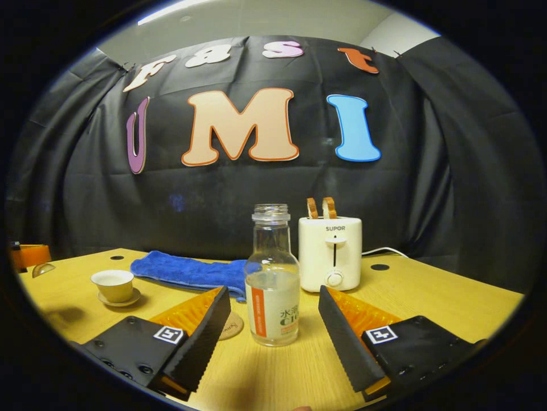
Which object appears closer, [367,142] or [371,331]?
[371,331]

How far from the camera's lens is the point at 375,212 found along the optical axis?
544 mm

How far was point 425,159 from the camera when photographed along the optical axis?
0.509m

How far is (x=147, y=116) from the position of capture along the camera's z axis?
54.1cm

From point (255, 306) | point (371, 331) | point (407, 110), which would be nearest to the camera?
point (371, 331)

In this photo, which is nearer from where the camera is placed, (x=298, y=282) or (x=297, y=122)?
(x=298, y=282)

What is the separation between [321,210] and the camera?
0.557m

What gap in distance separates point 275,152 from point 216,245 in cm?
40.5

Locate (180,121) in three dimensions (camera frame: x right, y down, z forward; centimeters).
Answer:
(-34.8, -35.7, 54.7)

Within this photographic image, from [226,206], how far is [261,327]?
452 mm

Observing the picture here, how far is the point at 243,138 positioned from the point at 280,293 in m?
0.520

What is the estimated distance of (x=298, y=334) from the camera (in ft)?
0.663

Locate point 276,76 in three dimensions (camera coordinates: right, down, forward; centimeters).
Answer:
(0.6, -58.2, 55.0)

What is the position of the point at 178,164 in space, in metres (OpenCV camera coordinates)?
(-0.335, -0.164, 0.562)

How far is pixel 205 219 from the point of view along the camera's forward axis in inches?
22.95

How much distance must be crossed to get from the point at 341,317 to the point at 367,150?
0.604m

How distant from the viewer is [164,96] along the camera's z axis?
0.548 metres

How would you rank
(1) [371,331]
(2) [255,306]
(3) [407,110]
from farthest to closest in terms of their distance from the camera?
(3) [407,110] > (2) [255,306] > (1) [371,331]

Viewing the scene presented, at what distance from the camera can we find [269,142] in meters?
0.545

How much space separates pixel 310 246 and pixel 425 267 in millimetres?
402

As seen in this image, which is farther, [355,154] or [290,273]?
[355,154]

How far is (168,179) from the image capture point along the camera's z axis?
1.881 ft

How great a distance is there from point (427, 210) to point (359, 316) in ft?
2.256
